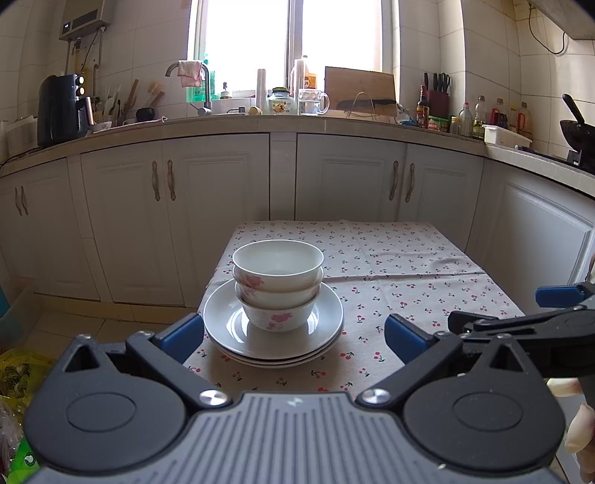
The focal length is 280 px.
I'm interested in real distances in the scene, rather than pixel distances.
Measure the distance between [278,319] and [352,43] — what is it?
1539mm

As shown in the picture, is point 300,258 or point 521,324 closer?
point 521,324

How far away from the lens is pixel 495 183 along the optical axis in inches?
33.67

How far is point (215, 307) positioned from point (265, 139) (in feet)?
2.12

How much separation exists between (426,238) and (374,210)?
32.2 centimetres

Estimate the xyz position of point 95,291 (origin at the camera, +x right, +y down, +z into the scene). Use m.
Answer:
(-0.955, 0.228, 1.037)

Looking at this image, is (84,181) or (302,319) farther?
(84,181)

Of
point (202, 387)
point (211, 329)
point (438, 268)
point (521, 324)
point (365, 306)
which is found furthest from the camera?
point (438, 268)

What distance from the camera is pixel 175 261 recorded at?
1.00 meters

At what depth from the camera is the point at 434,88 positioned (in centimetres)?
116.7

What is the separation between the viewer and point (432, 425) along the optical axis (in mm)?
41

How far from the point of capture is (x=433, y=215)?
995mm

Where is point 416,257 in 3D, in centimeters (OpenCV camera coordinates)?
(26.7, 3.3, 58.2)

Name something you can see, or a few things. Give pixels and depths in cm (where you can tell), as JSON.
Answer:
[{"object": "crowded counter", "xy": [335, 119], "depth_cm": 78.9}, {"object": "yellow-green bag", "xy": [19, 376]}]

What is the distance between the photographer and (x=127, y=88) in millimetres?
1091

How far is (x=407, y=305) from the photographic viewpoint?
1.394 feet

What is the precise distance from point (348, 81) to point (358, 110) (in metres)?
0.17

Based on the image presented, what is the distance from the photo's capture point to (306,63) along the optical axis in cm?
115.0
